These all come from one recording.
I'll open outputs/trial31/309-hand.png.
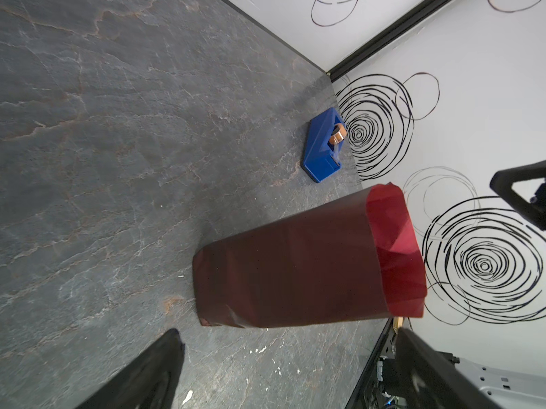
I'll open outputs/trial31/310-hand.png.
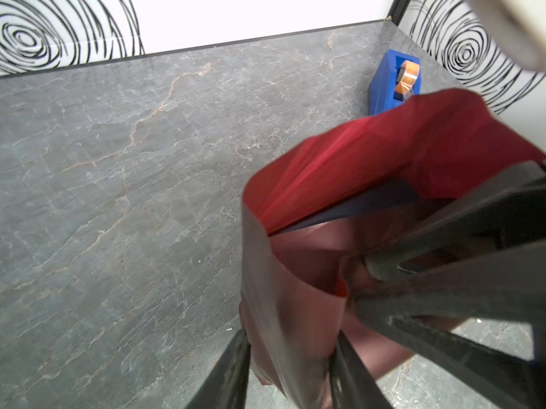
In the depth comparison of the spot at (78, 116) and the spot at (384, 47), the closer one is the spot at (78, 116).
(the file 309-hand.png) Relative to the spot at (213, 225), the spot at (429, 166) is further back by thirty-five centimetres.
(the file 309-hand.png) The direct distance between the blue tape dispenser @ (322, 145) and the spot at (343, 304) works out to thirty-six centimetres.
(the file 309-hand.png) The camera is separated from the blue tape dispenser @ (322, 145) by forty-six centimetres.
